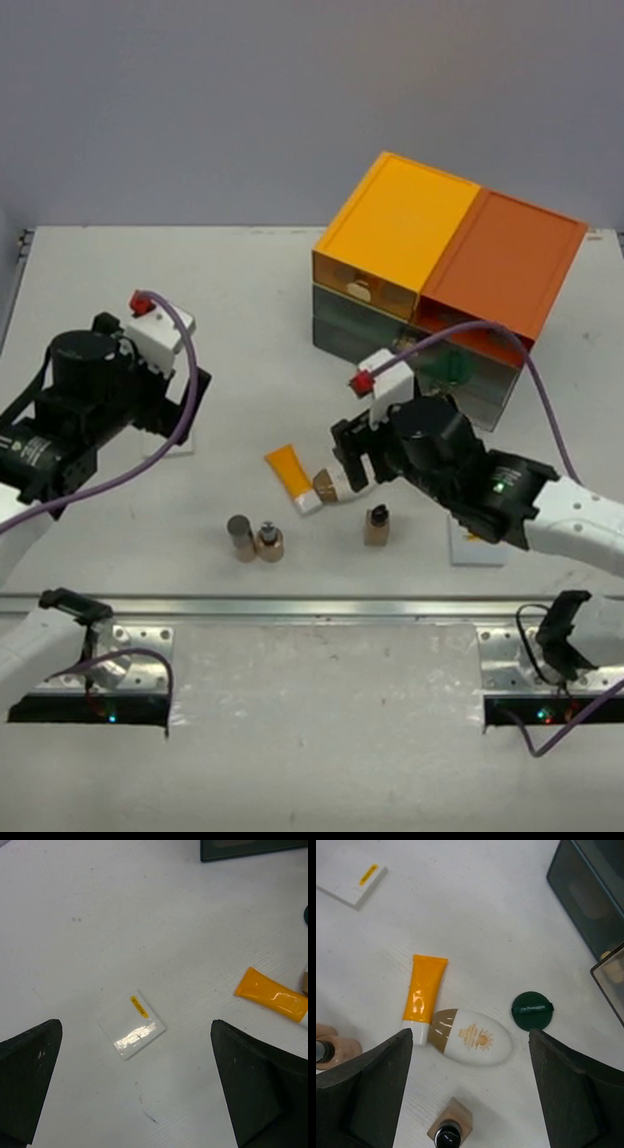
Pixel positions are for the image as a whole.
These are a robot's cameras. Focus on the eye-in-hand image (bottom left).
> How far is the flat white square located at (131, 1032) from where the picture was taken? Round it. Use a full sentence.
The flat white square located at (131, 1032) lies at roughly 36 cm from the camera.
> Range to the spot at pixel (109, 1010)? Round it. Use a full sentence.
Measured from the camera, the spot at pixel (109, 1010) is 38 cm away.
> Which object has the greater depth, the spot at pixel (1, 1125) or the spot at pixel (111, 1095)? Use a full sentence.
Looking at the spot at pixel (1, 1125) and the spot at pixel (111, 1095), the one further back is the spot at pixel (111, 1095).
